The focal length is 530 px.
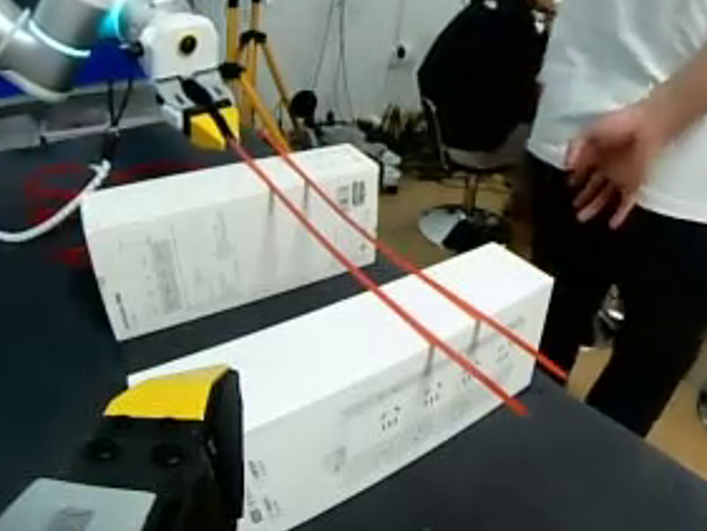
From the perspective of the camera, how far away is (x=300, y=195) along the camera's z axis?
466mm

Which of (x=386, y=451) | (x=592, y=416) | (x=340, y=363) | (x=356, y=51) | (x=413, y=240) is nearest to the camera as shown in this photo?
(x=340, y=363)

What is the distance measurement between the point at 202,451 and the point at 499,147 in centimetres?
164.0

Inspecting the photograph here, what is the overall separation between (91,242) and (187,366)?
168 mm

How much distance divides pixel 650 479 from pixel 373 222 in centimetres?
34.2

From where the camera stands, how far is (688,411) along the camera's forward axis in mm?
1291

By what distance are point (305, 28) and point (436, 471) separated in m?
2.609

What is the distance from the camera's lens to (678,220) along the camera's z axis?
591 millimetres

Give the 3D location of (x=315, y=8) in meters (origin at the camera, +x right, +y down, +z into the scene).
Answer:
(-0.260, -1.279, 2.524)

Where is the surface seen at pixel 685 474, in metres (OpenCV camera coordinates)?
(0.223, 0.169, 0.316)

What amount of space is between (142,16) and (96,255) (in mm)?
328

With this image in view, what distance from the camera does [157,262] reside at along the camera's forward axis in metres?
0.423

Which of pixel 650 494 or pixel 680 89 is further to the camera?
pixel 680 89

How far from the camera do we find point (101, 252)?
1.283 feet

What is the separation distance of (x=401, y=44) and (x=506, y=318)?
2882 millimetres

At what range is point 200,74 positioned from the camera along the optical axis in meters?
0.566

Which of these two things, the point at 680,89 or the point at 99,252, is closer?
the point at 99,252

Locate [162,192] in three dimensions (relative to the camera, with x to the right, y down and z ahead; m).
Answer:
(-0.165, -0.051, 0.429)

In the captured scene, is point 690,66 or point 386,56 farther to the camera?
point 386,56

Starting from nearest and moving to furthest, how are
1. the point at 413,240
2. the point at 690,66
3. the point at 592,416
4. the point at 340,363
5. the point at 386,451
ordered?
the point at 340,363 → the point at 386,451 → the point at 592,416 → the point at 690,66 → the point at 413,240

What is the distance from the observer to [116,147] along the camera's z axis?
75.4 centimetres

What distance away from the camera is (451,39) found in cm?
156.9

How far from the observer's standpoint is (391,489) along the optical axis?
338 millimetres
